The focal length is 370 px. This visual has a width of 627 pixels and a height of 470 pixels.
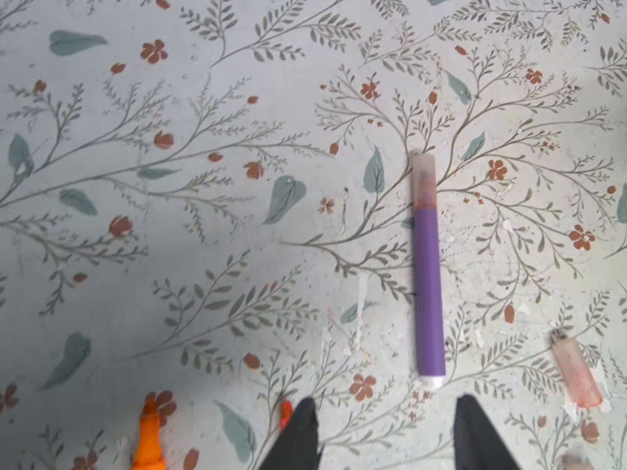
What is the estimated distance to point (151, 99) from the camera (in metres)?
0.254

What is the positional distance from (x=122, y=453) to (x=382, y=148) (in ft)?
0.686

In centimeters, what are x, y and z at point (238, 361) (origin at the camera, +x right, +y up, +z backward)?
(-3.7, -6.3, -22.1)

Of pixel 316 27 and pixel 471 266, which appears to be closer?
pixel 471 266

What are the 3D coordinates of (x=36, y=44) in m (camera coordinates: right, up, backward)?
(-0.166, 0.111, -0.260)

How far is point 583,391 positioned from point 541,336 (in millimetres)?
35

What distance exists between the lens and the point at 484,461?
0.221 feet

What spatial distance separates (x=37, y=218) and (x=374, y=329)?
193 millimetres

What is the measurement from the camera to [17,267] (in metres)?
0.231

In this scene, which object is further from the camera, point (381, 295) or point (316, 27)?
point (316, 27)

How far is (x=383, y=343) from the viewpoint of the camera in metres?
0.223

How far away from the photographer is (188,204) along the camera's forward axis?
9.43 inches

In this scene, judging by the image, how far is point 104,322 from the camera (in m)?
0.225

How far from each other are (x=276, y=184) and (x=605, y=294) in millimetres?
233

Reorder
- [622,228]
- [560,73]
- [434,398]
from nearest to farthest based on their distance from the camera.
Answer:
[434,398] → [622,228] → [560,73]

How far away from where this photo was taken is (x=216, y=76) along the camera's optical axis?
0.850 ft

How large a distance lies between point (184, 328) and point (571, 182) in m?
0.271

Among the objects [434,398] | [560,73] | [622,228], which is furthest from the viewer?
[560,73]

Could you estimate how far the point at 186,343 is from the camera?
8.77 inches

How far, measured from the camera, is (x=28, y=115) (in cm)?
25.0

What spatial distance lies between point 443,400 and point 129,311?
0.179m

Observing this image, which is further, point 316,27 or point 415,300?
point 316,27

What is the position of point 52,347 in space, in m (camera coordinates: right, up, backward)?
(-0.126, -0.051, -0.222)
